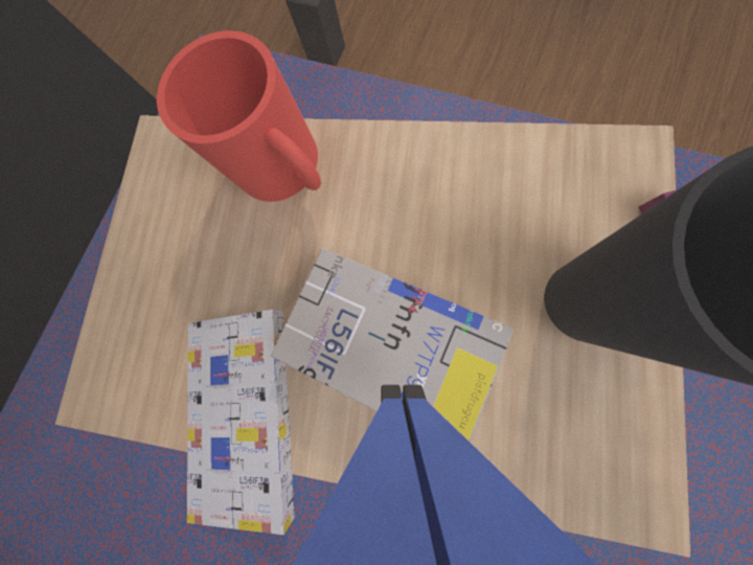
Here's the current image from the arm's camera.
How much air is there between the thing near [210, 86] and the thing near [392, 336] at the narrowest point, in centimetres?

4.3 cm

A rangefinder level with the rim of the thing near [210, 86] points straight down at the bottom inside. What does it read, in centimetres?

6.8 cm

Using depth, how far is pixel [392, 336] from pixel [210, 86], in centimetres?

20.5 cm

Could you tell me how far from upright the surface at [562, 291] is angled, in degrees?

6 deg

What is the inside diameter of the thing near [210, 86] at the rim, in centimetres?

6.4 cm

